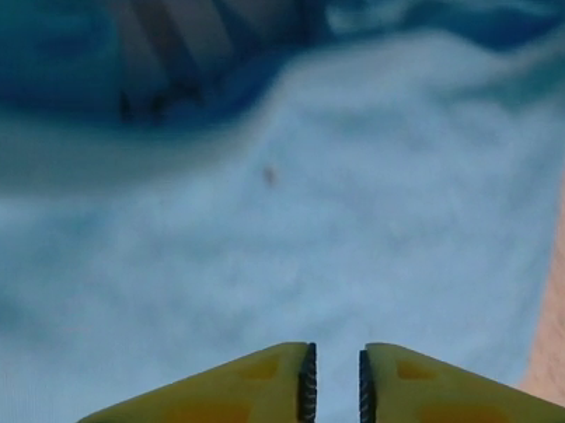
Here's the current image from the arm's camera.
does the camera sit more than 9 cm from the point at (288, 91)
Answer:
Yes
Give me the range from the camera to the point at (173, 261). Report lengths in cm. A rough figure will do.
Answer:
15 cm
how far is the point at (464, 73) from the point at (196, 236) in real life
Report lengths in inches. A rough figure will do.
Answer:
4 in
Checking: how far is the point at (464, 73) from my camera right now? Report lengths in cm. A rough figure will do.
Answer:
16 cm
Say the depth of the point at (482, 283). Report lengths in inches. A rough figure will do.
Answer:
9 in
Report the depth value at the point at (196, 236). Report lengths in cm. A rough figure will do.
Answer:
15 cm
